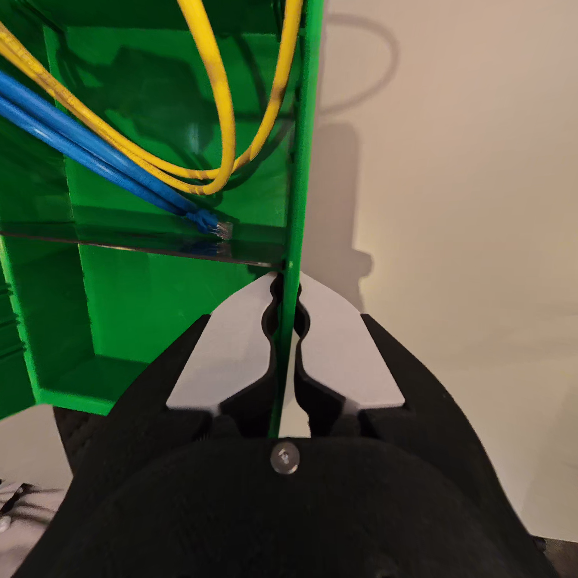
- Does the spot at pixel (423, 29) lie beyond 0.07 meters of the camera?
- yep
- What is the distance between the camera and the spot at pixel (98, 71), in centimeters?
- The depth is 16.4 centimeters.
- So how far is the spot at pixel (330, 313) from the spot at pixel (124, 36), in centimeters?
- ~21.7 centimeters
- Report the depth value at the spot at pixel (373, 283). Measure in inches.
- 7.5 inches.
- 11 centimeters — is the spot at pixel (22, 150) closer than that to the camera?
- nope
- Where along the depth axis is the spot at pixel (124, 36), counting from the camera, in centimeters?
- Its depth is about 15.4 centimeters.
